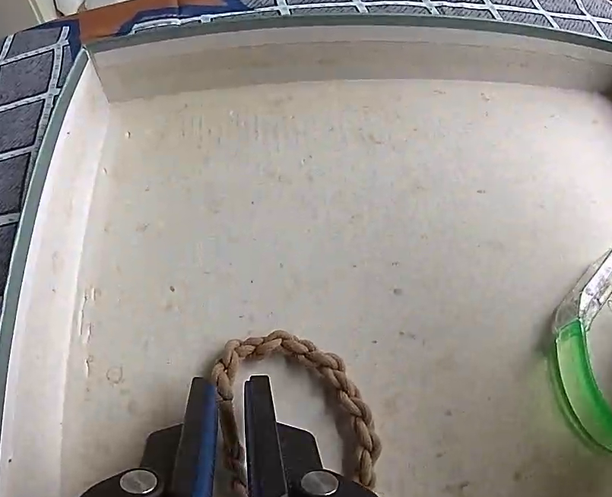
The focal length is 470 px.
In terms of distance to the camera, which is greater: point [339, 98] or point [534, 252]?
point [339, 98]
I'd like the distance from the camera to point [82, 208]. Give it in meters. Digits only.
0.17
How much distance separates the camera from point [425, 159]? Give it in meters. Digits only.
0.18
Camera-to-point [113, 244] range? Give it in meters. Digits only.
0.16
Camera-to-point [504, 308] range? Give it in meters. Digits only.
0.15
